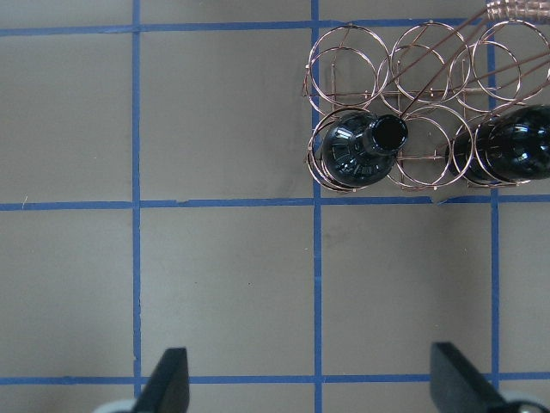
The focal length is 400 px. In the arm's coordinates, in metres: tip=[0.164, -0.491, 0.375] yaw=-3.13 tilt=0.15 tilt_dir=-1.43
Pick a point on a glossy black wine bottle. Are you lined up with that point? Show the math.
Glossy black wine bottle: pixel (354, 148)
Going straight down, the gripper lands at: (292, 264)
Error right in the picture ≈ 0.053 m
Error up in the picture ≈ 0.118 m
Picture right, in the arm's axes = (cos(yaw), sin(yaw)) = (cos(-3.13), sin(-3.13)) = (-1.000, -0.012)
Picture up, in the arm's axes = (-sin(yaw), cos(yaw)) = (0.012, -1.000)
Move = error right × picture right + error up × picture up = 0.053 × (-1.000, -0.012) + 0.118 × (0.012, -1.000) = (-0.052, -0.119) m
Target = tip + move = (0.164, -0.491) + (-0.052, -0.119) = (0.112, -0.610) m
Length of the move = √((-0.052)² + (-0.119)²) = 0.130 m
Lined up (within 0.02 m)? 0.130 ≥ 0.02, so no
